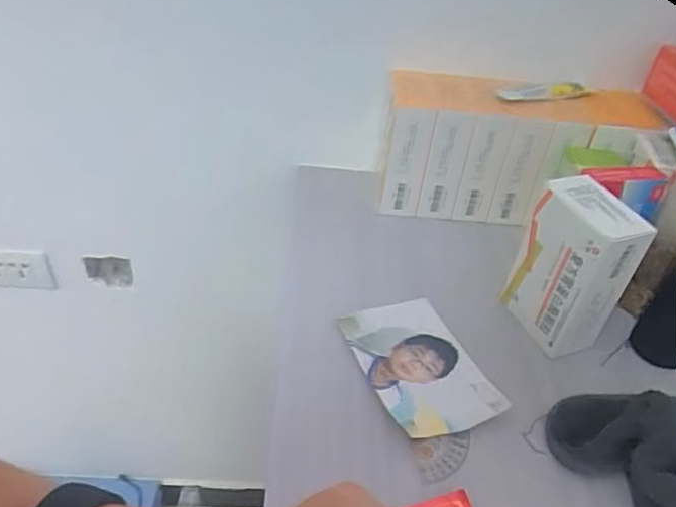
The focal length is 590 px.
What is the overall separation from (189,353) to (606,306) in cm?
67.4

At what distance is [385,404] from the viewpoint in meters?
0.486

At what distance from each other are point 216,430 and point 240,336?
180mm

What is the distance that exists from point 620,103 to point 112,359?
831mm

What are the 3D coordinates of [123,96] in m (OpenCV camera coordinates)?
(-0.268, -0.197, 0.748)

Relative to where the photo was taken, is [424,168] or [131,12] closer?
[131,12]

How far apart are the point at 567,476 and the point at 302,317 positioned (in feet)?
1.707

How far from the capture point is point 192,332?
96.6 centimetres

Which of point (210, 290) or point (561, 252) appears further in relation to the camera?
point (210, 290)

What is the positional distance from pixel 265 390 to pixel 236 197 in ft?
1.117

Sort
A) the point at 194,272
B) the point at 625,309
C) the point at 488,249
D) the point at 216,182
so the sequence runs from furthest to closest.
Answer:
1. the point at 194,272
2. the point at 216,182
3. the point at 488,249
4. the point at 625,309

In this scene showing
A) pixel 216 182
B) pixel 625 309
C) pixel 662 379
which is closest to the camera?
pixel 662 379

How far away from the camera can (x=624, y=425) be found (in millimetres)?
470

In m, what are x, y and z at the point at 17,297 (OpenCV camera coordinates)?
(-0.480, 0.067, 0.895)

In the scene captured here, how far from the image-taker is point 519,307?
585 millimetres

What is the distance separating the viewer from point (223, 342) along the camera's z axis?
969 mm

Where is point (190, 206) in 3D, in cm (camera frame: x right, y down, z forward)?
(-21.3, -6.8, 85.8)

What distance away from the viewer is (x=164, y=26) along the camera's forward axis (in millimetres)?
625

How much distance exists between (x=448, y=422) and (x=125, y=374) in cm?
66.5

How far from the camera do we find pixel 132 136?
2.602ft

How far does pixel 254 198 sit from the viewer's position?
819mm

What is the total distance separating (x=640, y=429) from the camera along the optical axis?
461mm

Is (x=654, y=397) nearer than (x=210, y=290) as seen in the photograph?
Yes
